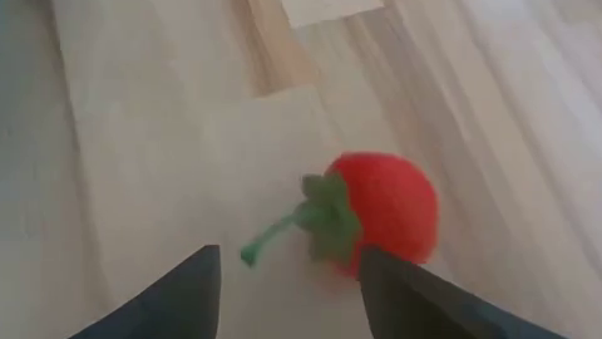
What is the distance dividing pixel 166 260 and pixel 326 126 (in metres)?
0.08

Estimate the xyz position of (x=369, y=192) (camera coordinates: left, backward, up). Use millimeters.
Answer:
(-19, -120, -7)

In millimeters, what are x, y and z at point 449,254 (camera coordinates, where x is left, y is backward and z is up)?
(-51, -145, -30)

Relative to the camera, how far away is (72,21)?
0.16 meters

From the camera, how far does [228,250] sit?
138 millimetres

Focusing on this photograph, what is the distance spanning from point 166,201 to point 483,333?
11.1cm

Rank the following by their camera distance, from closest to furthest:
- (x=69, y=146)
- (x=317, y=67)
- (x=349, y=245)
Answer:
(x=349, y=245), (x=69, y=146), (x=317, y=67)

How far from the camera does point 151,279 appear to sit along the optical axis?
0.13 meters

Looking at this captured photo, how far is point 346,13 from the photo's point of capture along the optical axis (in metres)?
0.18

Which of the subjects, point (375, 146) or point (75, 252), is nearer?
point (75, 252)

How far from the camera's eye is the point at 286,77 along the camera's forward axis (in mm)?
163

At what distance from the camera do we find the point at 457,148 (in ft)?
0.52

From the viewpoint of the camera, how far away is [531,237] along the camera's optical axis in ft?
0.49

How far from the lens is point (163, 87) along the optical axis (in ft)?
0.52

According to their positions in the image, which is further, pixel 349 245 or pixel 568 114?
pixel 568 114

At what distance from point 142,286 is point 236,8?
4.69 inches

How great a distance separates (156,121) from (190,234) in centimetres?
4.7

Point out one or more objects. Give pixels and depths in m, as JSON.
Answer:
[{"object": "small red fruit", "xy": [386, 209], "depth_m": 0.118}]
